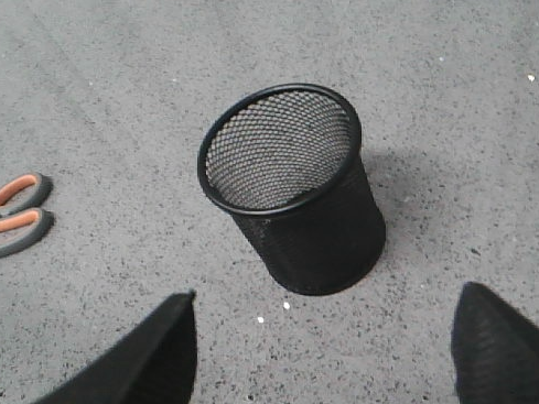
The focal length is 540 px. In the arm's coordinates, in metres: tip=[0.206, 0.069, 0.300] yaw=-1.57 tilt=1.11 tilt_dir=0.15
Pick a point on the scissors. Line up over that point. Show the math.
Scissors: at (6, 215)
Spot straight below the gripper: below the image
Error right in the image ≈ -0.315 m
Error up in the image ≈ 0.225 m
Image right, in the arm's axes = (cos(yaw), sin(yaw)) = (cos(-1.57), sin(-1.57)) = (0.001, -1.000)
Image up, in the arm's axes = (-sin(yaw), cos(yaw)) = (1.000, 0.001)
Move = error right × image right + error up × image up = -0.315 × (0.001, -1.000) + 0.225 × (1.000, 0.001) = (0.225, 0.315) m
New position = tip + move = (0.206, 0.069) + (0.225, 0.315) = (0.431, 0.384) m
Distance to move = √(0.225² + 0.315²) = 0.387 m
Lined up to begin with (within 0.02 m)? 0.387 ≥ 0.02, so no
